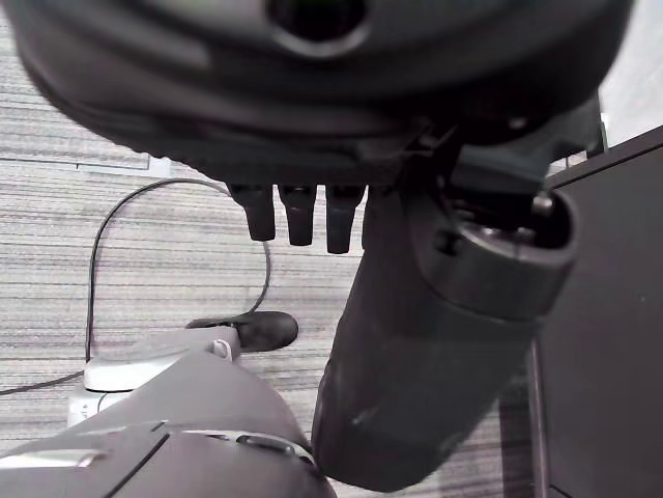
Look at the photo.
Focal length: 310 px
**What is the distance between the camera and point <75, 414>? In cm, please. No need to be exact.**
22

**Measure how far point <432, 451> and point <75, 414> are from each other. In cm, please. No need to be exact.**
26

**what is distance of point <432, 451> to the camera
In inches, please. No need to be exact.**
3

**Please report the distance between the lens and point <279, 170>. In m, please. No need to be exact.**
0.06

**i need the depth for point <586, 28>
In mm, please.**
35

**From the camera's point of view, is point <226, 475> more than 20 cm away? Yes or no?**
no

